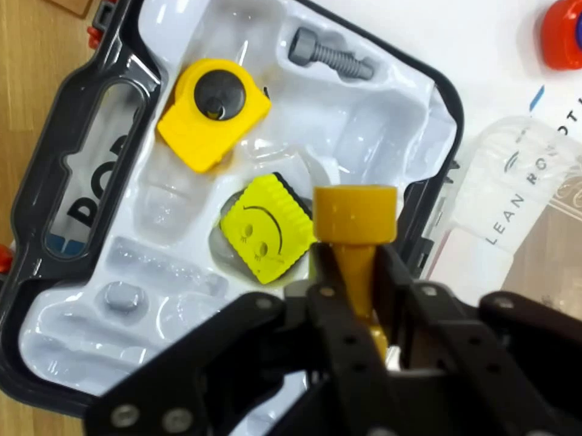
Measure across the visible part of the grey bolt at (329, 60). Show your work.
Physical span ~ 5.5 cm
Edges: (292, 41), (368, 80)
Apparent span = sqrt((368 - 292)**2 + (80 - 41)**2) = 85 px
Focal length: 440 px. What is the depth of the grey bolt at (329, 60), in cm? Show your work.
Distance = focal length * physical span / apparent span = 440 * 5.5 / 85 = 28.5 cm
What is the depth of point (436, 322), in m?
0.108
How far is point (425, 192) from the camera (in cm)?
30.1
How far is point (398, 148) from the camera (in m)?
0.314
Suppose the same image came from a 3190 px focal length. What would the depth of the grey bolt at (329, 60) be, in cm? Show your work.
Distance = focal length * physical span / apparent span = 3190 * 5.5 / 85 = 206.4 cm
